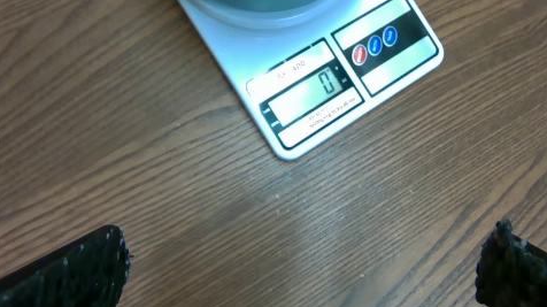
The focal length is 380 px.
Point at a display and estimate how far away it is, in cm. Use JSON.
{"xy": [321, 86], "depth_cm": 26.5}
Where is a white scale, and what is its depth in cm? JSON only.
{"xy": [317, 61], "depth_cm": 26.7}
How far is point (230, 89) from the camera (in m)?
0.277
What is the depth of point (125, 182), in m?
0.255
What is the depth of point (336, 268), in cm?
25.6
